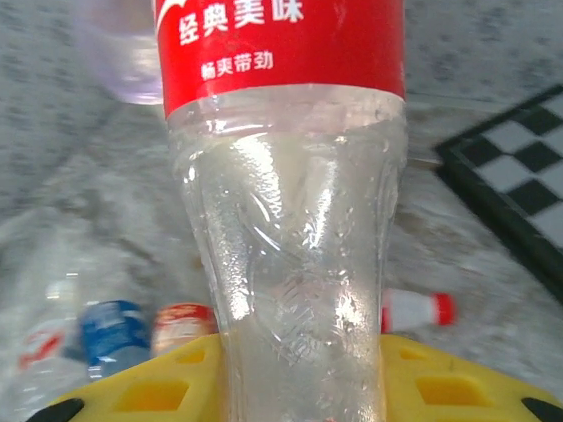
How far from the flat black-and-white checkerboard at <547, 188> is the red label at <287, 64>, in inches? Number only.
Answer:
16.1
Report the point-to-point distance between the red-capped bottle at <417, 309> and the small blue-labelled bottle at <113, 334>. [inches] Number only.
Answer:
12.2
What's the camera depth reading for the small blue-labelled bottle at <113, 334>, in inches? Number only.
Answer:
16.3
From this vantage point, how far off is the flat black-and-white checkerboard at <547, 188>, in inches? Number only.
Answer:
14.9
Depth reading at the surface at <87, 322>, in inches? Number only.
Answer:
16.9
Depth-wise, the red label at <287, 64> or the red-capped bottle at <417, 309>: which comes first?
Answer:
red label
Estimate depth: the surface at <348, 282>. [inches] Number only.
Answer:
2.9
